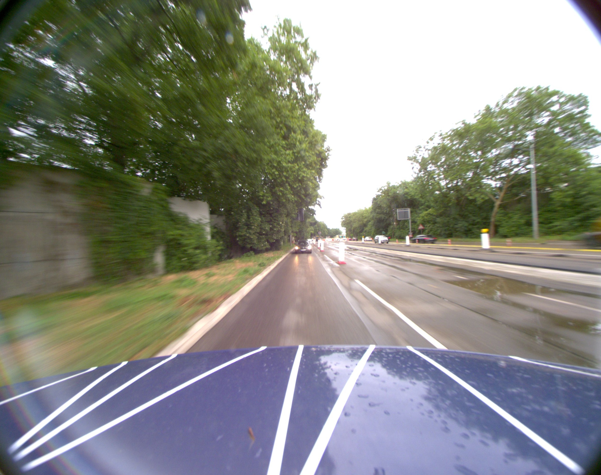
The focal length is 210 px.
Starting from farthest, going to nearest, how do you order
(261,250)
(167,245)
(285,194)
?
(261,250), (285,194), (167,245)

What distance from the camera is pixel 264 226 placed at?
1940cm

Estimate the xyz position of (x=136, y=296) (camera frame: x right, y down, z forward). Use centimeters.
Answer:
(-454, 157, 581)

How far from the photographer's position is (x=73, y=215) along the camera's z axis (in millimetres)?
6879

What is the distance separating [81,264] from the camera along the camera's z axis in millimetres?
7025

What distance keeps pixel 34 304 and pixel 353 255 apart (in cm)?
1809

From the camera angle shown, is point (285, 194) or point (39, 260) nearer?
point (39, 260)

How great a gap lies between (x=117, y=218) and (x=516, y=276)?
14.9m

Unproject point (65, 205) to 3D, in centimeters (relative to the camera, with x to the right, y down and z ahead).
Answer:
(-765, -112, 683)

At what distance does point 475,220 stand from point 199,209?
37393 mm

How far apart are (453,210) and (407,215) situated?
41.7 ft

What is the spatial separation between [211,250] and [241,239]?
6298mm

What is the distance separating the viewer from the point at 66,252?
683 cm

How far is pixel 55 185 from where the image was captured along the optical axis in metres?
6.70

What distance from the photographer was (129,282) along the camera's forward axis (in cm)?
792

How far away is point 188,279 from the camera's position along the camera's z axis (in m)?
8.49

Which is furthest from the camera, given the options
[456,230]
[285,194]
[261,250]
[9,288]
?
[456,230]

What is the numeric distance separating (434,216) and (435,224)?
2.95 m

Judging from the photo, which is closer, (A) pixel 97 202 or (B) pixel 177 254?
(A) pixel 97 202

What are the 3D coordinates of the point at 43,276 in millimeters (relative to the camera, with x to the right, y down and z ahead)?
(-8045, 1137, 6580)

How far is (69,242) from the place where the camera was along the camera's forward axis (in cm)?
689

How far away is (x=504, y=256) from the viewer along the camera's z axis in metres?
12.7

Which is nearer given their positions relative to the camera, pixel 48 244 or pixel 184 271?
pixel 48 244
